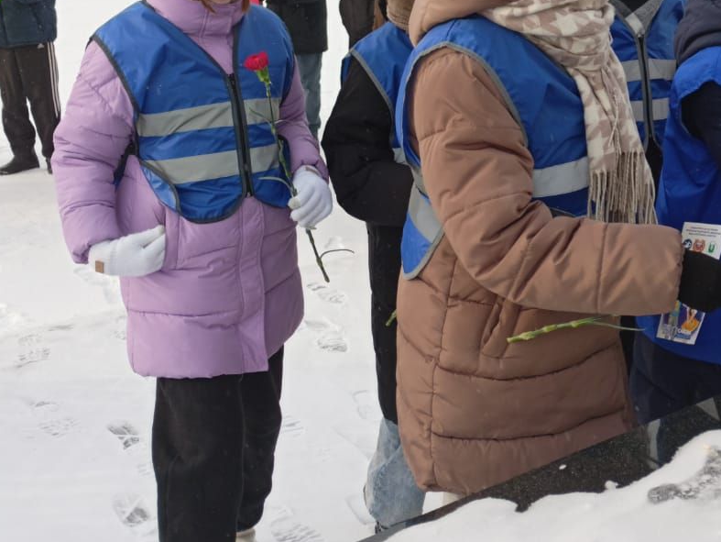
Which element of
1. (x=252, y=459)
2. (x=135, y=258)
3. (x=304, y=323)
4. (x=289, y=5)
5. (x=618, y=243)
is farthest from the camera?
(x=289, y=5)

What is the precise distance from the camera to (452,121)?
4.80ft

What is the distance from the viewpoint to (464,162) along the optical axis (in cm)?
145

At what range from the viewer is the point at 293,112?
235 cm

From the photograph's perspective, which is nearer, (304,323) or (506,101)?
(506,101)

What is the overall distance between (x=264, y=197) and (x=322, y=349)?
5.62ft

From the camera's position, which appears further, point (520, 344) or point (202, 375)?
point (202, 375)

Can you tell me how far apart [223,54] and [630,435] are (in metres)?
1.22

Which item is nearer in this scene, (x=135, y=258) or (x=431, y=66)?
(x=431, y=66)

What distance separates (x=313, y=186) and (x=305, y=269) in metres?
2.43

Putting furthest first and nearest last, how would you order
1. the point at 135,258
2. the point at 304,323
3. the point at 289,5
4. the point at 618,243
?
1. the point at 289,5
2. the point at 304,323
3. the point at 135,258
4. the point at 618,243

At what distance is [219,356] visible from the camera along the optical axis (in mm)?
2095

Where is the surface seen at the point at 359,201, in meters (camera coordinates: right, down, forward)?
(0.00, -0.16, 2.27)

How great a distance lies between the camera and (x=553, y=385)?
1683mm

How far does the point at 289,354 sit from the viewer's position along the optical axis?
3.76 meters

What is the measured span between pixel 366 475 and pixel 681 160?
1424 millimetres

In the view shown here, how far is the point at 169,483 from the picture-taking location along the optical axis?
2.12 metres

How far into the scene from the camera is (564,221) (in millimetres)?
1446

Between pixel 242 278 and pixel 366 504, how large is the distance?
0.98 meters

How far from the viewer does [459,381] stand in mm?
1684

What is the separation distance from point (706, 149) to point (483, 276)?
75 centimetres

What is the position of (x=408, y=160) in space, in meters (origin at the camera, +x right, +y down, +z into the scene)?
(0.09, -0.20, 1.73)

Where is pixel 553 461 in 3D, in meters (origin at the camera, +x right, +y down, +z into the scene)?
(0.27, 0.27, 1.39)
